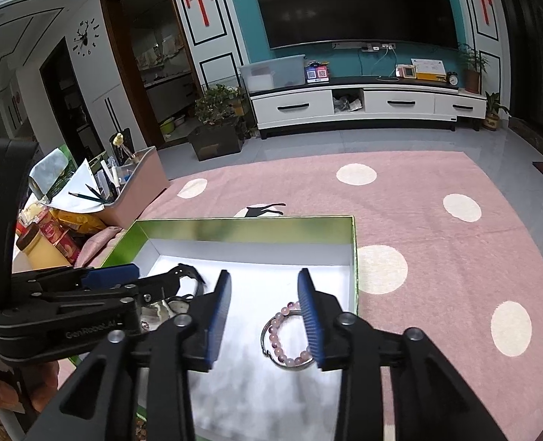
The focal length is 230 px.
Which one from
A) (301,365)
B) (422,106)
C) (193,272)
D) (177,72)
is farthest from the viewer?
(177,72)

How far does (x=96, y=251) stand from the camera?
1.168ft

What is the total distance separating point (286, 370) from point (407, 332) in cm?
14.3

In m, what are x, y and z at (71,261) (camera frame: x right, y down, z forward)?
(-0.435, 0.092, 0.359)

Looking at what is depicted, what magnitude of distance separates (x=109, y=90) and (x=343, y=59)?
8.143 ft

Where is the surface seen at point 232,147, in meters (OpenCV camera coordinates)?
(-0.292, -0.553, 1.686)

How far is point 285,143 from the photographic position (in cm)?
164.9

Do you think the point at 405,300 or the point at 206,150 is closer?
the point at 405,300

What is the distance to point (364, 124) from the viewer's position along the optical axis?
5.218 ft

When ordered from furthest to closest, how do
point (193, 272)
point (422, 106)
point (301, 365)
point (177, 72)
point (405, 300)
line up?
point (177, 72), point (422, 106), point (193, 272), point (405, 300), point (301, 365)

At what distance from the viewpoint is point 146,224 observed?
277mm

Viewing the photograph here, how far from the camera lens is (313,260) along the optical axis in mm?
249

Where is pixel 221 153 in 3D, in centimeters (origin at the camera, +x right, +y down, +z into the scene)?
(-38.8, -52.0, 171.7)

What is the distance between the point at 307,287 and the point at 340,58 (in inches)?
79.51

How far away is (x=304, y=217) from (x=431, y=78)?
6.904 ft

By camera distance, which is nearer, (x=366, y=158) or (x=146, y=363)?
(x=146, y=363)

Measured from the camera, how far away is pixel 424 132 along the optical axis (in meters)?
1.434

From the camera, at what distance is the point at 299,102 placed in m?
1.536

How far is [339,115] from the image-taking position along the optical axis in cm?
155.5

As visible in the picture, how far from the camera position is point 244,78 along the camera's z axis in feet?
4.857

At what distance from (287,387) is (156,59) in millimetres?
4463

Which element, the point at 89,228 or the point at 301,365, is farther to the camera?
the point at 89,228

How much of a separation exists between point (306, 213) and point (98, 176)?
1.416ft
